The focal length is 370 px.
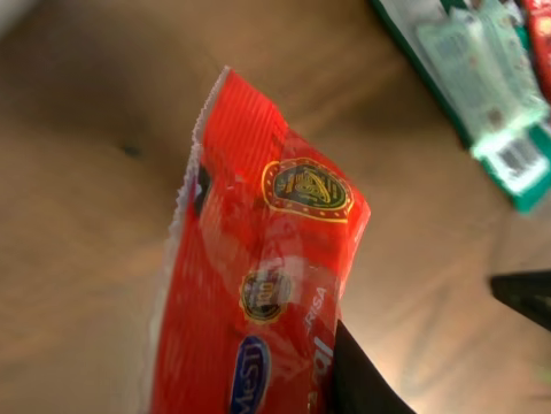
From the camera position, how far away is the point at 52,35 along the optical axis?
0.273 metres

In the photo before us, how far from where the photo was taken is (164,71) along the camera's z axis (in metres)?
0.292

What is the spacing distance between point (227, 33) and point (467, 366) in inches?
14.53

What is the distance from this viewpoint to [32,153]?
266 millimetres

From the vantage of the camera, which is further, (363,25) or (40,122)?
(363,25)

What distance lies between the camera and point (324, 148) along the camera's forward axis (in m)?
0.324

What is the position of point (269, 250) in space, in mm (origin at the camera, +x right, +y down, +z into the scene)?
(-1, 9, 80)

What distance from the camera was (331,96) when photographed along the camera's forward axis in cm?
32.8

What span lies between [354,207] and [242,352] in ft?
0.137

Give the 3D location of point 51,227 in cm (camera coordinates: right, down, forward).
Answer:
(-16.2, 1.4, 26.6)

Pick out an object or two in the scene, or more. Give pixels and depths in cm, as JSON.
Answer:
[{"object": "packet", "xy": [262, 276], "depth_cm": 7.7}]

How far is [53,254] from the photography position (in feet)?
0.872

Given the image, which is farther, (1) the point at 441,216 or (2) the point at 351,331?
(1) the point at 441,216

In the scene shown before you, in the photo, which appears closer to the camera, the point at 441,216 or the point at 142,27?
the point at 142,27

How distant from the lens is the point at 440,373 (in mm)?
341

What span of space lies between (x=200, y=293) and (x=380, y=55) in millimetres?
330

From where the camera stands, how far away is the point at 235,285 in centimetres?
7.6

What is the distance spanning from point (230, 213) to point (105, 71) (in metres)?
0.253
